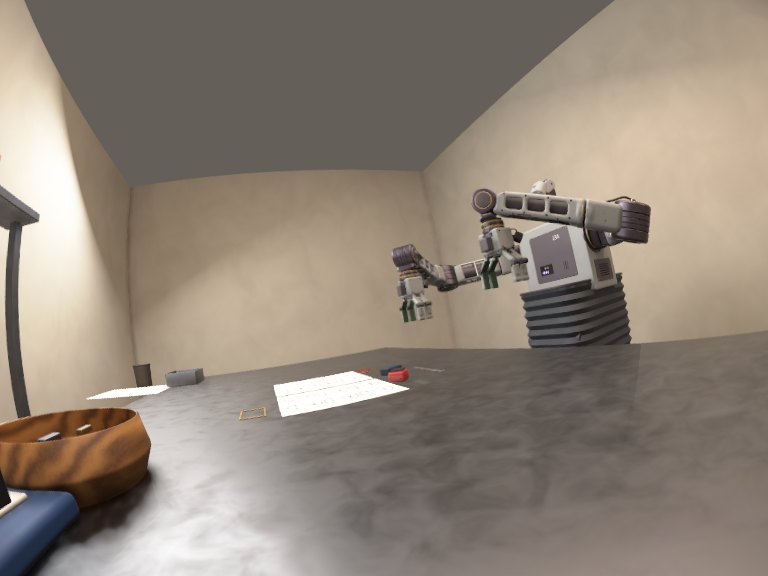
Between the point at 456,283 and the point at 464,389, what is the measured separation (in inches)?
31.49

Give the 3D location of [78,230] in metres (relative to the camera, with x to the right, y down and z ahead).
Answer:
(-2.141, -0.403, 1.584)

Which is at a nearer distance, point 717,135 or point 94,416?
point 94,416

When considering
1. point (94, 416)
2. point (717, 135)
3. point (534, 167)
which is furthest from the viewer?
point (534, 167)

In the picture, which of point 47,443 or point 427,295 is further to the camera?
point 427,295

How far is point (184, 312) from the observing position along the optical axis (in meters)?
2.71

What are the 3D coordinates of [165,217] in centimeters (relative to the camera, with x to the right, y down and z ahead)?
(-218.8, -70.6, 275.3)

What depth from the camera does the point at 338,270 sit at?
332.9cm

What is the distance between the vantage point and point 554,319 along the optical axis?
3.512 ft

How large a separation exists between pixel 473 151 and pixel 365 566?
3.30m

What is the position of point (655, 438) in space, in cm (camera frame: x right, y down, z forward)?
(28.8, 16.0, 24.0)

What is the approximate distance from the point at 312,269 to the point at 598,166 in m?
2.67

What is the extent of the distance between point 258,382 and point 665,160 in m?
2.46

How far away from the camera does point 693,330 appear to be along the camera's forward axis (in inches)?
50.36

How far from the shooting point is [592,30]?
1.45 meters

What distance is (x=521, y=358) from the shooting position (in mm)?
906

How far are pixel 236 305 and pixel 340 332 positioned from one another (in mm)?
1055

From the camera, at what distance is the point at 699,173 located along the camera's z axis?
1.13 metres

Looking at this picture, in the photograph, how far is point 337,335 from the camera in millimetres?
3221

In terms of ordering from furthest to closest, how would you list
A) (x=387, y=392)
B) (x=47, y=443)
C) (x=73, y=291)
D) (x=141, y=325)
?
(x=141, y=325), (x=73, y=291), (x=387, y=392), (x=47, y=443)

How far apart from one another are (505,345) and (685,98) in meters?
2.50

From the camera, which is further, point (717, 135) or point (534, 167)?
point (534, 167)

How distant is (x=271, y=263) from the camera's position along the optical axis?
10.151ft
